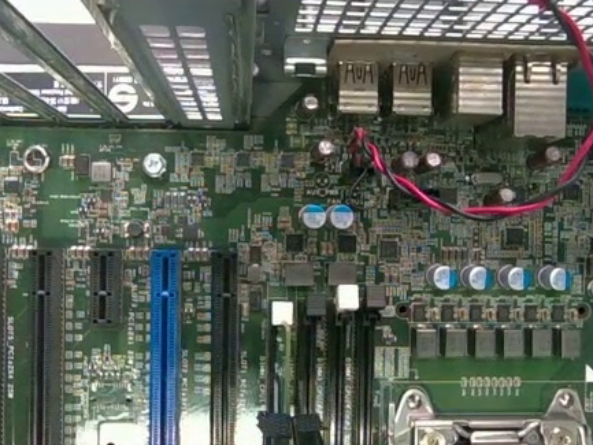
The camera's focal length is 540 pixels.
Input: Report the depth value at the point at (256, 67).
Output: approximately 6.7 in
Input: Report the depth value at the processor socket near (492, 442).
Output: approximately 7.6 in
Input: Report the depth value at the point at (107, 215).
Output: approximately 7.4 in
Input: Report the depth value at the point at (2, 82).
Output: approximately 5.4 in
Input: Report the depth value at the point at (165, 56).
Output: approximately 4.4 in
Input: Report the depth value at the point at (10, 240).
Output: approximately 7.2 in
